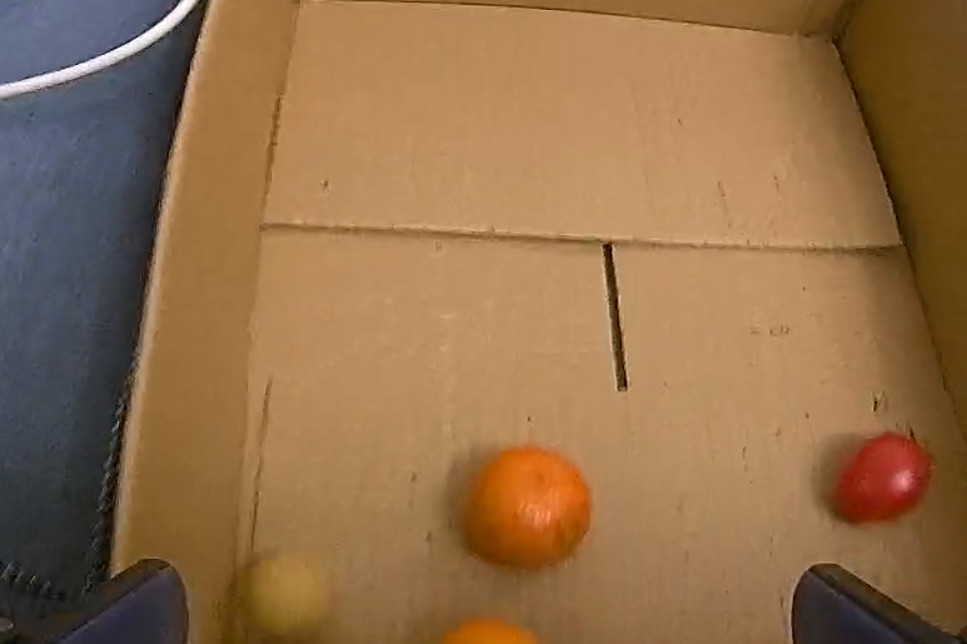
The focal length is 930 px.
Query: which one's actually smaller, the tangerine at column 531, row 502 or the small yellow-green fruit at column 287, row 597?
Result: the small yellow-green fruit
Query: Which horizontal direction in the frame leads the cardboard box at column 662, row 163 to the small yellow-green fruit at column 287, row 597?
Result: left
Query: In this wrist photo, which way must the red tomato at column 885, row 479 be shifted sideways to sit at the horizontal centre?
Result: left
